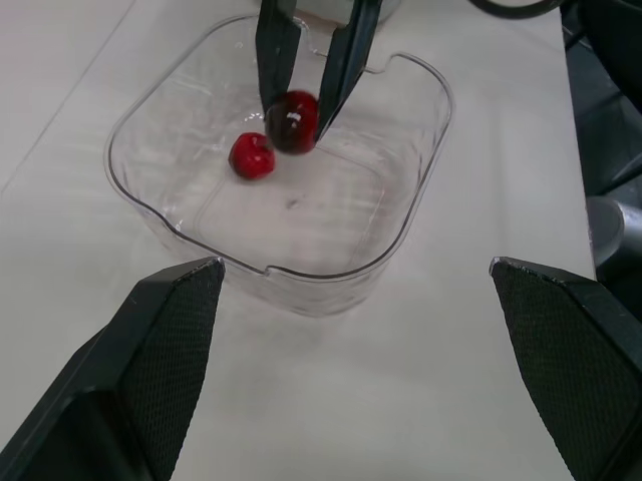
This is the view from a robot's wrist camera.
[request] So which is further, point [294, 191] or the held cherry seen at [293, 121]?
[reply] point [294, 191]
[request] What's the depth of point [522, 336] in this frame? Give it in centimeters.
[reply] 8.9 centimeters
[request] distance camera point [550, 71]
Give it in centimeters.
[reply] 33.4 centimeters
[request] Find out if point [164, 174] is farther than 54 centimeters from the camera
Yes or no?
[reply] no
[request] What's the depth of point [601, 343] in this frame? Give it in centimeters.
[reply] 6.3 centimeters
